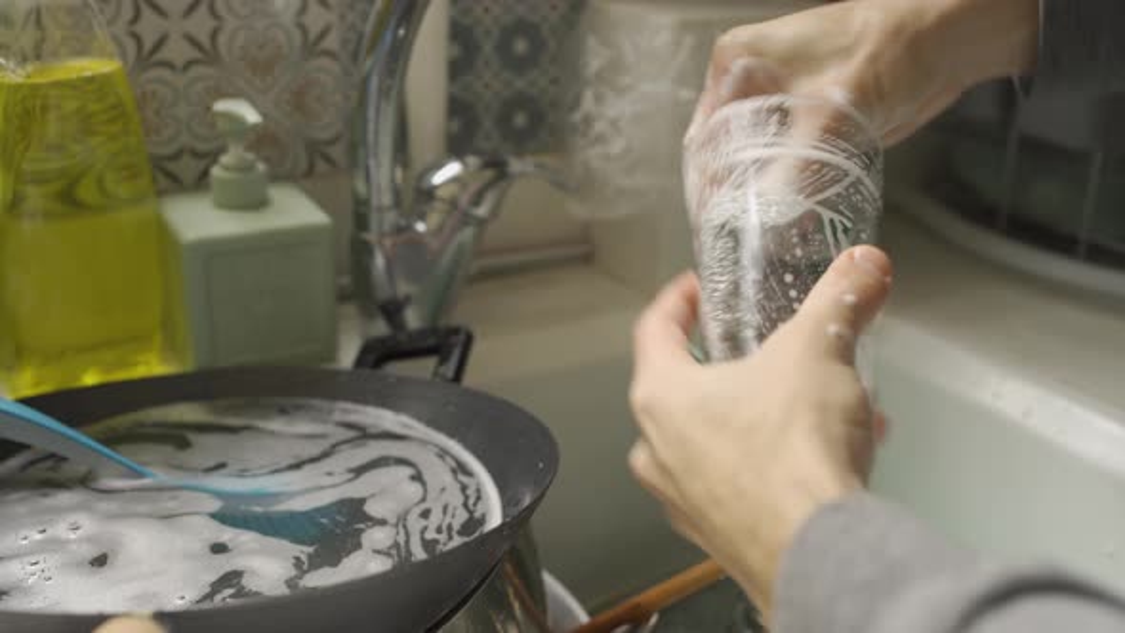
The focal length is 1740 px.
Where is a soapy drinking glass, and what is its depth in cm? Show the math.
Location: (775, 208)
Edges: (712, 359), (820, 100)
Size in pixels = sqrt((820 - 712)^2 + (359 - 100)^2) = 281 px
Physical size ≈ 13.1 cm
Depth = focal length * physical size / size in pixels = 1740 * 13.1 / 281 = 81.1 cm
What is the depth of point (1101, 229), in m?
1.198
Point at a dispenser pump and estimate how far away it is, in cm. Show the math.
Location: (237, 159)
Edges: (233, 100), (241, 208)
Size in pixels = sqrt((241 - 233)^2 + (208 - 100)^2) = 108 px
Physical size ≈ 6.5 cm
Depth = focal length * physical size / size in pixels = 1740 * 6.5 / 108 = 104.7 cm
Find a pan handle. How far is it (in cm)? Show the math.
Location: (420, 347)
Edges: (359, 351), (471, 349)
Size in pixels = sqrt((471 - 359)^2 + (351 - 349)^2) = 112 px
Physical size ≈ 6.5 cm
Depth = focal length * physical size / size in pixels = 1740 * 6.5 / 112 = 101.0 cm
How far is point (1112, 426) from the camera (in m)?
1.014
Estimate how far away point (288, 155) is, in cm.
113.6
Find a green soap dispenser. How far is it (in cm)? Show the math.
Location: (250, 262)
Edges: (224, 100), (265, 363)
Size in pixels = sqrt((265 - 224)^2 + (363 - 100)^2) = 266 px
Physical size ≈ 15.8 cm
Depth = focal length * physical size / size in pixels = 1740 * 15.8 / 266 = 103.4 cm
